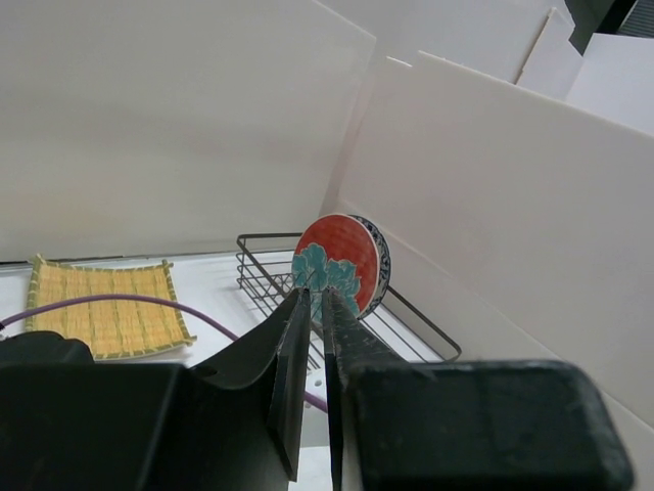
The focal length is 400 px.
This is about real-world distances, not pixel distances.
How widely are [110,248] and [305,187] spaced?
470mm

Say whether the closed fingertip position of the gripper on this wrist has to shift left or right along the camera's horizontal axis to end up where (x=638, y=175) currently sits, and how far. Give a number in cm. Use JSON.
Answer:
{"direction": "right", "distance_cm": 49.4}

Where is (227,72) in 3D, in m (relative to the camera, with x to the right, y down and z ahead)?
(-0.188, -0.329, 0.730)

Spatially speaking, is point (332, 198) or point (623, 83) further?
point (623, 83)

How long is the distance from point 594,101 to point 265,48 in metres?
1.587

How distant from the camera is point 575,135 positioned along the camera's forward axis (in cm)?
68.1

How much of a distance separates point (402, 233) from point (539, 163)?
1.129 feet

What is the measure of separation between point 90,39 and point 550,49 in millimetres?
1589

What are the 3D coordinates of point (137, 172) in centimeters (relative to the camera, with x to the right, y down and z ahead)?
(-34.5, -14.2, 71.2)

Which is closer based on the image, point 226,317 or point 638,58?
point 226,317

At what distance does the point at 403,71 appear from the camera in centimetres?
89.9

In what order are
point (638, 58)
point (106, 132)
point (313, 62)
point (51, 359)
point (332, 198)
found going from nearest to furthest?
point (51, 359) → point (106, 132) → point (313, 62) → point (332, 198) → point (638, 58)

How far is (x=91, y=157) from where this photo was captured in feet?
2.120

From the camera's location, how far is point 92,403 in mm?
32

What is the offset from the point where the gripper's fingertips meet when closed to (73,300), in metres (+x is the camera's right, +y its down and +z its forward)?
(-0.379, 0.057, 0.445)

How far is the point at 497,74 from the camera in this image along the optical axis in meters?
1.379

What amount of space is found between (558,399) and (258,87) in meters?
0.842

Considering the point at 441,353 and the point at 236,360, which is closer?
the point at 236,360

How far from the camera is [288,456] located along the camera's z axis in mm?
100

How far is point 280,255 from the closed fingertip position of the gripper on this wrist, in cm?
85.3

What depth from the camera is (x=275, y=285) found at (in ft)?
2.578

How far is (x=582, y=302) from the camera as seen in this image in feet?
2.334

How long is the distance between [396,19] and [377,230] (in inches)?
21.78

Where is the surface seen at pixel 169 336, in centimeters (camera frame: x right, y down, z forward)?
(-24.7, 13.0, 61.2)

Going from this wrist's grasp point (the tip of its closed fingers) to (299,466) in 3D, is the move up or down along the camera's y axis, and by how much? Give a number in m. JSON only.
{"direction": "down", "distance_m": 0.264}

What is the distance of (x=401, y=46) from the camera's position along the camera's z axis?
1.003 meters

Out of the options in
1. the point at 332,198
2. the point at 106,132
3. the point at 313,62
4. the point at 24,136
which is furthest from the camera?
the point at 332,198
